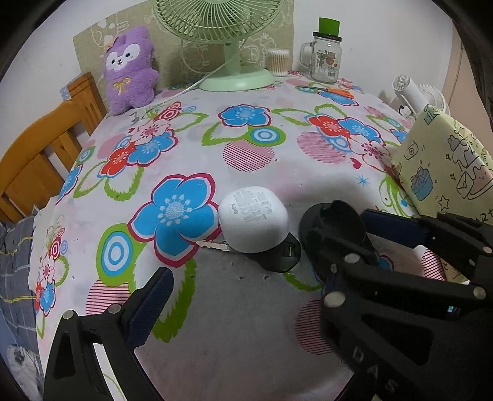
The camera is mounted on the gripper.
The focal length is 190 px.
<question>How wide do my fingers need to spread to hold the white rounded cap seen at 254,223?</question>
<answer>Somewhere near 44 millimeters.</answer>
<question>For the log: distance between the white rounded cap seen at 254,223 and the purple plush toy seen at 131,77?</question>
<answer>Somewhere around 416 millimeters.</answer>
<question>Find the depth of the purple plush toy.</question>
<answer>About 261 millimeters from the camera.</answer>
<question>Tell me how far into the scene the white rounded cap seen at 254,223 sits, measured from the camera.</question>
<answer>That's 115 millimeters.</answer>
